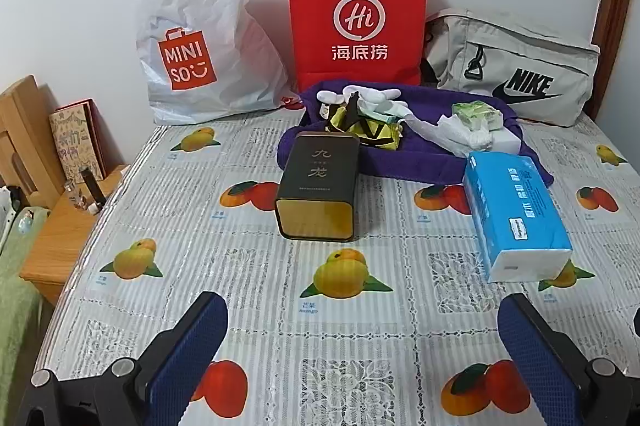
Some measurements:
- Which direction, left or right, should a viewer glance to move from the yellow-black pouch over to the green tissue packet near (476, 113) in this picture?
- right
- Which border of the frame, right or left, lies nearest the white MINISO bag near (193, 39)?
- left
